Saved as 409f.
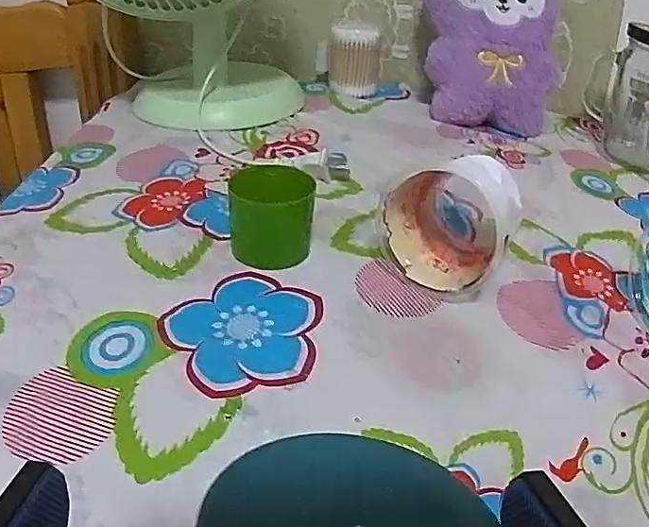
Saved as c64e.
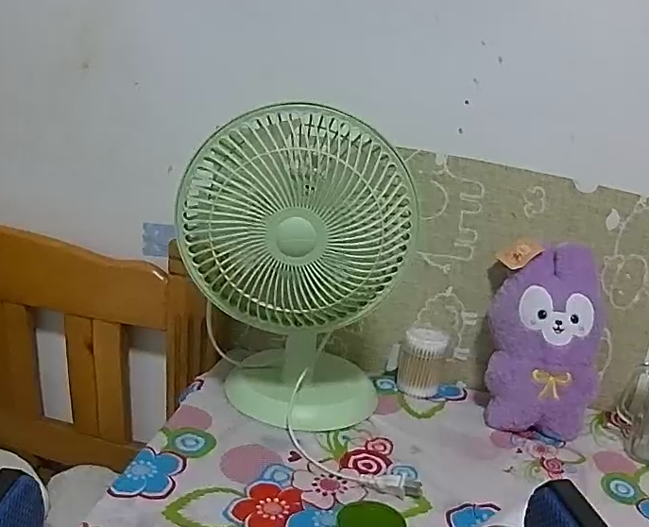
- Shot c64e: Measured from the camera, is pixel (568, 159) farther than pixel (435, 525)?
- yep
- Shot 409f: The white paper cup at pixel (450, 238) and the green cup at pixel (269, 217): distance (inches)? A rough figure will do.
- ~5 in
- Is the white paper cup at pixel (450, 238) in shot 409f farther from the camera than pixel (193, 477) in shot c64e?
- nope
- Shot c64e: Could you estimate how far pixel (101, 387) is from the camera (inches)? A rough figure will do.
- ~31 in
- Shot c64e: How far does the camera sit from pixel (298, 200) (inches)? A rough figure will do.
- ~19 in
